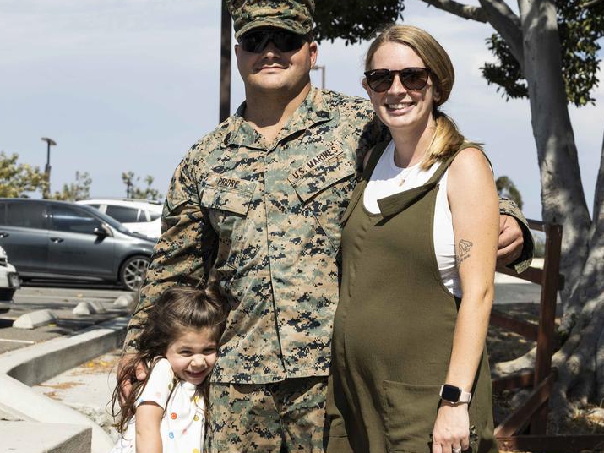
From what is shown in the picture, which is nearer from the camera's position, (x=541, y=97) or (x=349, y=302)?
(x=349, y=302)

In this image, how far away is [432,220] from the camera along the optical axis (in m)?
2.45

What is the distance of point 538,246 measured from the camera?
2904 centimetres

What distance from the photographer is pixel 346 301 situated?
8.58 feet

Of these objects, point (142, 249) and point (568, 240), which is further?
point (142, 249)

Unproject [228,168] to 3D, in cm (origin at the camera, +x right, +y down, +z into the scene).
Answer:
(-25, -20, 312)

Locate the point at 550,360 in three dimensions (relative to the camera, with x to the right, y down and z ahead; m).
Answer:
(1.90, 1.02, 7.01)

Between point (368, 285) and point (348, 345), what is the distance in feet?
0.61

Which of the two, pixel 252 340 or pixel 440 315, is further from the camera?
pixel 252 340

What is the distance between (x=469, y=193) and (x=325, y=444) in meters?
0.92

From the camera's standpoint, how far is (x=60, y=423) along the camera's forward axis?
5.04 meters

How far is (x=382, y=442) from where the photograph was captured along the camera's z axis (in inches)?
97.9

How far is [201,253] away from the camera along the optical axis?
3278mm

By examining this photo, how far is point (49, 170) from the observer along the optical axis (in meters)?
34.4

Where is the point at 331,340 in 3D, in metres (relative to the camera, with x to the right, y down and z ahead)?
(0.09, 0.35, 2.83)

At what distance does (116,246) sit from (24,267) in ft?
5.40

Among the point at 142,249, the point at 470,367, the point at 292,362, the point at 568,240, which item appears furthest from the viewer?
the point at 142,249

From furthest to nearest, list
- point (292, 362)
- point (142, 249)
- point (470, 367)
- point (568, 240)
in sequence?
point (142, 249), point (568, 240), point (292, 362), point (470, 367)

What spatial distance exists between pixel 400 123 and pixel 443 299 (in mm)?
520

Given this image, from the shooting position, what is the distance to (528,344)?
10667mm

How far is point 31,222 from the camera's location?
16096 millimetres

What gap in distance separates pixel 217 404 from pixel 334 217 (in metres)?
0.72

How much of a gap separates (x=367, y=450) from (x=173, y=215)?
3.76 ft
